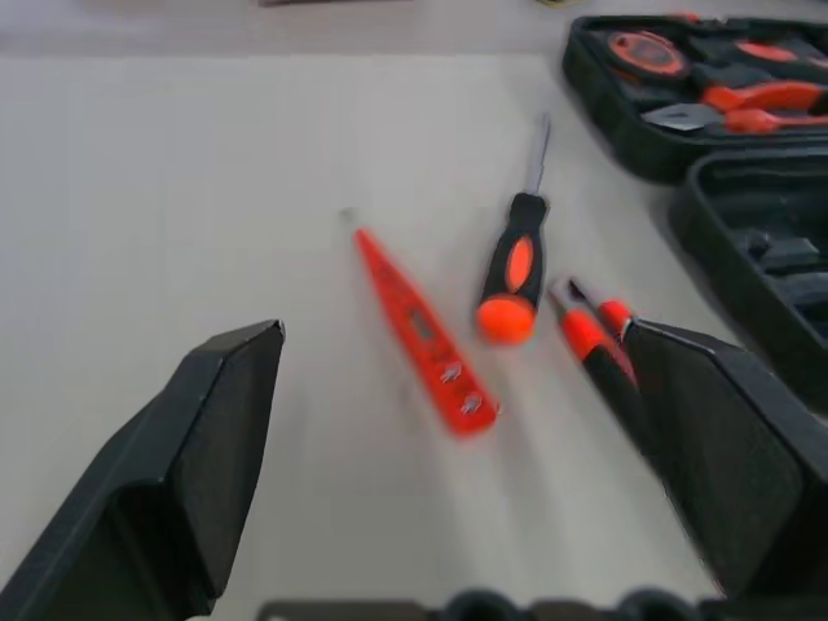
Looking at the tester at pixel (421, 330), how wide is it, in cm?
around 1.7 centimeters
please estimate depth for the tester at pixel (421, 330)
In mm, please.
around 194 millimeters
